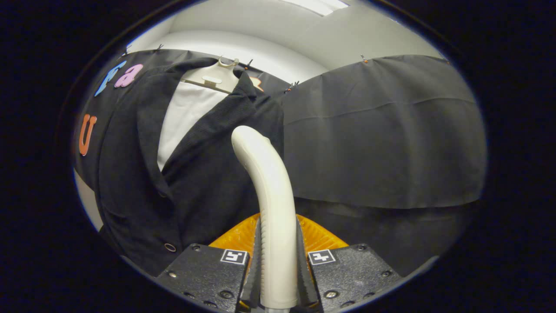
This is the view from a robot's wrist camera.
I'd like the distance from the camera to the spot at pixel 223,185. No need to be exact.
=> 22 centimeters
I'd like the distance from the camera to the garment steamer located at 273,204. No need to be exact.
=> 11 centimeters
I'd like the distance from the camera to the spot at pixel 347,176. No need to be exact.
=> 43 centimeters
I'd like the distance from the camera to the spot at pixel 230,168. No need to be exact.
=> 23 centimeters
I'd like the distance from the camera to the white shirt located at 184,117. No need to be exact.
=> 20 centimeters
I'd like the distance from the camera to the spot at pixel 345,219. No need to be exact.
=> 40 centimeters
